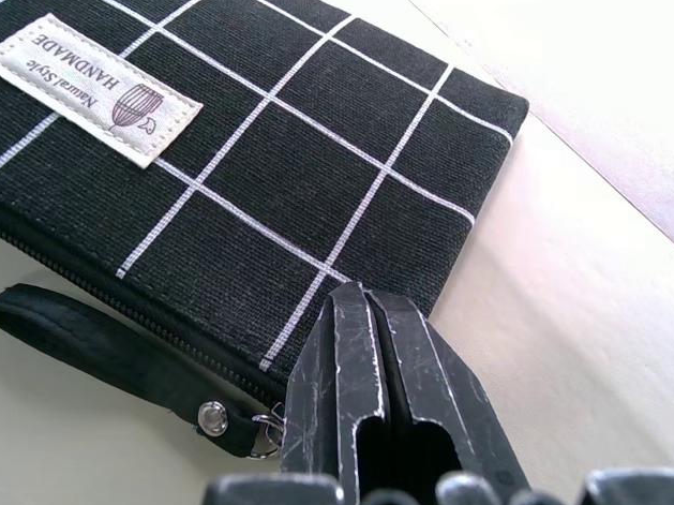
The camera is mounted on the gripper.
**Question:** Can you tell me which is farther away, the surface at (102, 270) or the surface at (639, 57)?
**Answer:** The surface at (639, 57).

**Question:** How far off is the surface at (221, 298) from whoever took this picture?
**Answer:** Maybe 10.0 cm.

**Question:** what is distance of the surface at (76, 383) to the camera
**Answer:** The depth is 10.4 cm.

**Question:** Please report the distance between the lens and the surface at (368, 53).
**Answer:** 15.2 cm.

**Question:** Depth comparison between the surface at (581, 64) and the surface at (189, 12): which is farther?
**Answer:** My answer is the surface at (581, 64).

